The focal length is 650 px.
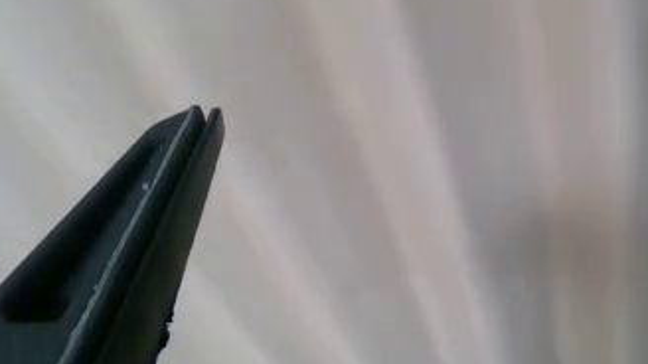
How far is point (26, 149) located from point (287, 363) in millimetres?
500

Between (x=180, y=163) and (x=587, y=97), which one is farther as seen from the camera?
(x=587, y=97)

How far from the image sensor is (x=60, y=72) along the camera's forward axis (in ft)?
2.332

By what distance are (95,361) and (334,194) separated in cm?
68.6

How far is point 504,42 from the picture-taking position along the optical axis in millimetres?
598

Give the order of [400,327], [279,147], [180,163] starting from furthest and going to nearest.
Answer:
[400,327]
[279,147]
[180,163]

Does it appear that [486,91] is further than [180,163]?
Yes

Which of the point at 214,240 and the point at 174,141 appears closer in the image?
the point at 174,141

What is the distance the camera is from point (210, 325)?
40.33 inches

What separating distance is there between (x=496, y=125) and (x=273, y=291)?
1.443 feet

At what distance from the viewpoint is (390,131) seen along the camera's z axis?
685 mm

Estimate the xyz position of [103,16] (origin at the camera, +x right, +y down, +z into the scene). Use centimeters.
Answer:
(-21.1, -16.1, 65.2)

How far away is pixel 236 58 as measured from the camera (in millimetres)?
645

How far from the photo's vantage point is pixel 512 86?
0.633 m

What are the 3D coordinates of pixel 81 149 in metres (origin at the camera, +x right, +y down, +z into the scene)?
(-0.279, -0.040, 0.794)

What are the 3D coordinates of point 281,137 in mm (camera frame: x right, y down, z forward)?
(-44, -50, 715)

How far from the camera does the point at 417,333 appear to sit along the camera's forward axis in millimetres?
1001

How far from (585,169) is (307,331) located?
515 millimetres

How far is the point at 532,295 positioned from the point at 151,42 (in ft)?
1.852

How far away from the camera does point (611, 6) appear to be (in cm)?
49.4

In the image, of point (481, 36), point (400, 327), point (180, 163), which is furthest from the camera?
point (400, 327)

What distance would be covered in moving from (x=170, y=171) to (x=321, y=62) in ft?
1.848

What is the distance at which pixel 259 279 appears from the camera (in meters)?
0.923
